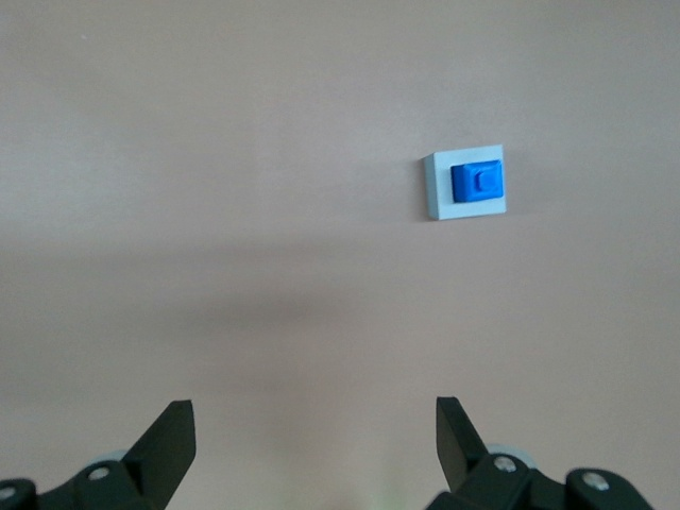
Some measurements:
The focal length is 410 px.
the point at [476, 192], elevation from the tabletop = 0.103 m
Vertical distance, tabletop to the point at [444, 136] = 0.000 m
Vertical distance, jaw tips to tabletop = 0.496 m
